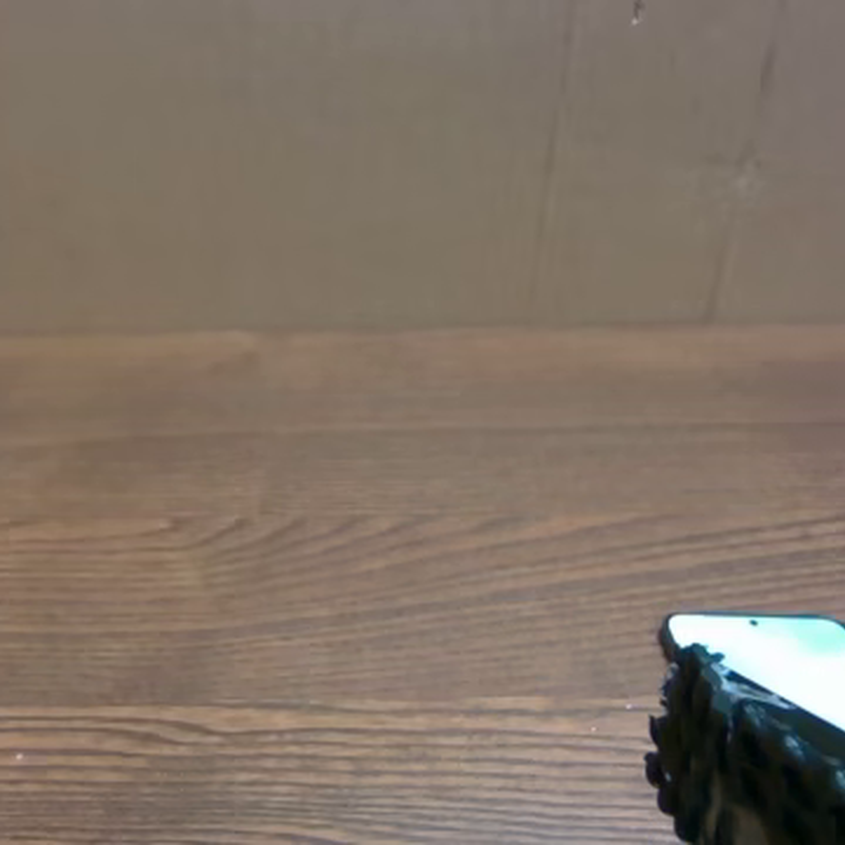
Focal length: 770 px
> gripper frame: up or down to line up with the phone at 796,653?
Down
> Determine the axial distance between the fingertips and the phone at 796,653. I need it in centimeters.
16.2 centimeters
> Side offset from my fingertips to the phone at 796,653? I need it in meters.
Right by 0.196 meters
